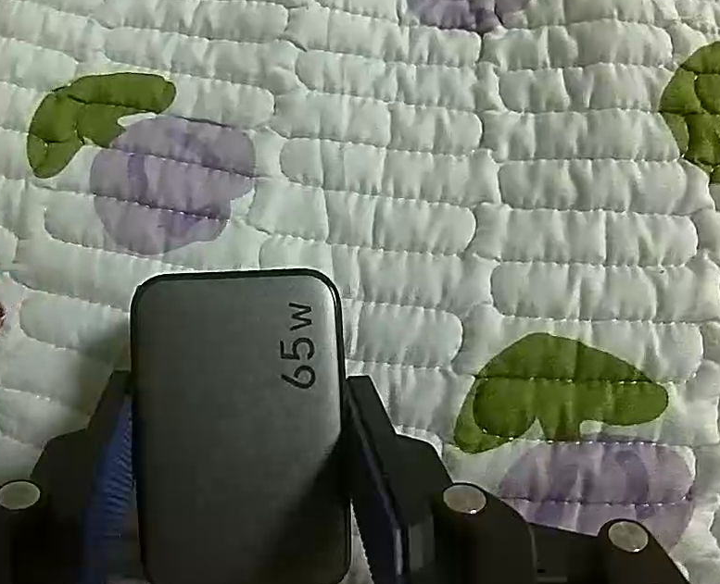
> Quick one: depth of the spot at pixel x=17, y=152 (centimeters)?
14.6
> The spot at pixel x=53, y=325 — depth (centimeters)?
13.7
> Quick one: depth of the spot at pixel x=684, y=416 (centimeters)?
11.8
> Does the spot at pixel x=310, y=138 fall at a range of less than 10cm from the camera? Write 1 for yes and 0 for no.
0
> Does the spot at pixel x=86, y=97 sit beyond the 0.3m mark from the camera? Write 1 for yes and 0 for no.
0
